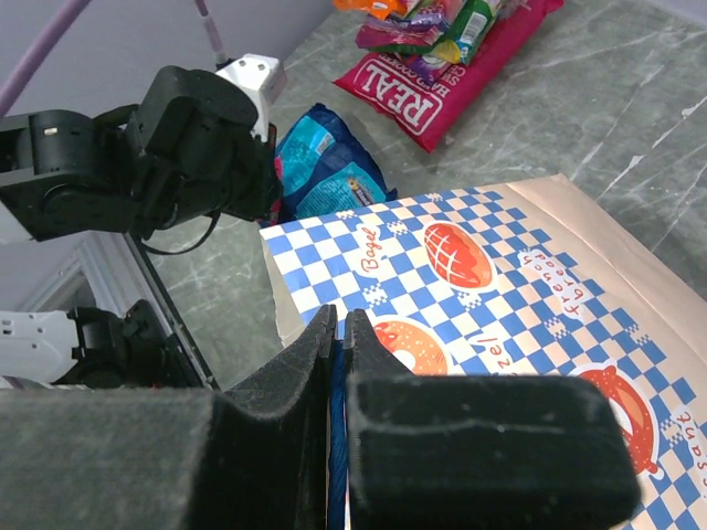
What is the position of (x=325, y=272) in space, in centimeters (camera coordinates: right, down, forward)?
(-1.8, 0.5, 21.6)

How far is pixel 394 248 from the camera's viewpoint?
23.6 centimetres

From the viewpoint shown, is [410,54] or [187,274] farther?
[187,274]

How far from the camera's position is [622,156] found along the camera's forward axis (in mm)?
464

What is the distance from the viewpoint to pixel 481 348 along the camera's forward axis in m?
0.210

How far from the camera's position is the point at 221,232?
63.9 cm

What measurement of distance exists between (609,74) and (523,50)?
0.356ft

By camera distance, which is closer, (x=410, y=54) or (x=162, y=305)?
(x=410, y=54)

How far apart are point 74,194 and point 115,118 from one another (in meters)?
0.074

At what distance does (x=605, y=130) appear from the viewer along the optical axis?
1.571 feet

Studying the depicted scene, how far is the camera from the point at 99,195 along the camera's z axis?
0.289 m

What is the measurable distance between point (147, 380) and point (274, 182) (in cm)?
32.7

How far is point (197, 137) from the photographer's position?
0.308 m

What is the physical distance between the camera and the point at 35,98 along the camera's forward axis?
557 millimetres

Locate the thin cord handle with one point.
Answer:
(337, 443)

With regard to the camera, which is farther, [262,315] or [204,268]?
[204,268]

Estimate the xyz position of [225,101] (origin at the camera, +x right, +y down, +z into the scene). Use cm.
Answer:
(-9.8, -11.6, 31.3)
